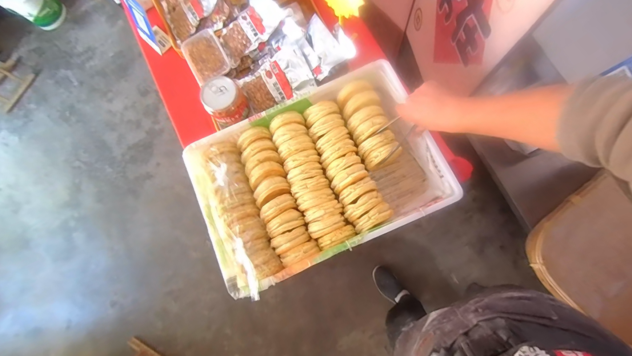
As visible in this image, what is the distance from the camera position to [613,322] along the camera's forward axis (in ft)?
3.36

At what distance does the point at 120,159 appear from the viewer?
68.47 inches

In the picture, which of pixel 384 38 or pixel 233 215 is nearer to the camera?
pixel 233 215

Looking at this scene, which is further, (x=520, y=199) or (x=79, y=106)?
(x=79, y=106)

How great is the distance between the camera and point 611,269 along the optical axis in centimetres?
113.0

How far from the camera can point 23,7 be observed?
181.6 cm

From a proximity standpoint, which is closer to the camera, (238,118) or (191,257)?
(238,118)

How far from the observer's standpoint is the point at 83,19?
197.8 cm

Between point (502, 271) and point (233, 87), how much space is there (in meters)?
1.51

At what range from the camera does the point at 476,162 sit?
1.34m

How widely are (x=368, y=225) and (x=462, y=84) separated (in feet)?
2.03

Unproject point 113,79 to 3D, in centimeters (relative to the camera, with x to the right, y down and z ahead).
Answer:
(-135.7, -65.9, 186.8)

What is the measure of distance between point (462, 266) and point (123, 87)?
7.658 feet

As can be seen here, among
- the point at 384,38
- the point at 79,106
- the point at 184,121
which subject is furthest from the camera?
the point at 79,106

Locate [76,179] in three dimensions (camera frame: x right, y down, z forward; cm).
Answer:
(-147.0, 1.0, 170.7)

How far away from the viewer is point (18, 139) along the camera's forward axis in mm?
1839

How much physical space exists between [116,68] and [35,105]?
0.63m

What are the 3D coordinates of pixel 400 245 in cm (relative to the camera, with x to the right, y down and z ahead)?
(45.7, 36.1, 150.1)

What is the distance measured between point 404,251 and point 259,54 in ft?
3.92

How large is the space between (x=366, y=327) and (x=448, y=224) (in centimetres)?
68.6

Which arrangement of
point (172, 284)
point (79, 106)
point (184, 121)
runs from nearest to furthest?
point (184, 121), point (172, 284), point (79, 106)

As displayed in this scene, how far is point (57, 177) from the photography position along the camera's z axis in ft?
5.71

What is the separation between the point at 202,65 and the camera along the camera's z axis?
85.1 centimetres
